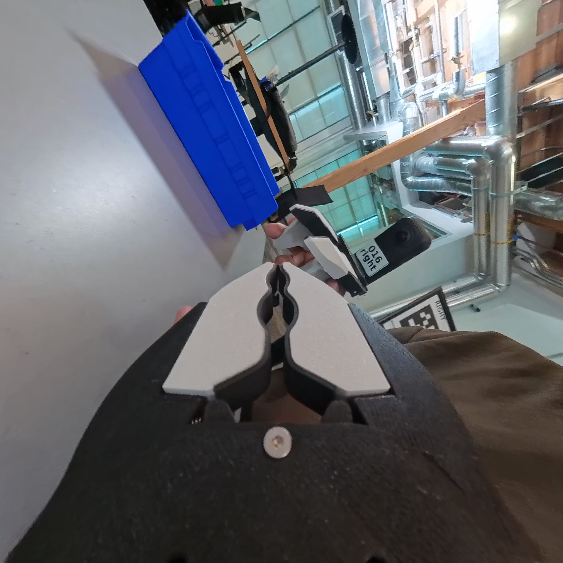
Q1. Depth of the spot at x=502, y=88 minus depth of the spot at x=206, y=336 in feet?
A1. 6.3

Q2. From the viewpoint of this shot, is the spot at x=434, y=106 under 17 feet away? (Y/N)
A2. Y

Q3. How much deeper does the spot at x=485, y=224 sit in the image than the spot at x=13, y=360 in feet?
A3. 8.0

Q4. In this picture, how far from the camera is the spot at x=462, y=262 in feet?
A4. 10.1

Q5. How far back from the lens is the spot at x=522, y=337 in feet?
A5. 7.6

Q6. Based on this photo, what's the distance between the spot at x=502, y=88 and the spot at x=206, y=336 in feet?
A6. 10.4

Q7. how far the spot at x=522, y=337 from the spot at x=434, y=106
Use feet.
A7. 10.9

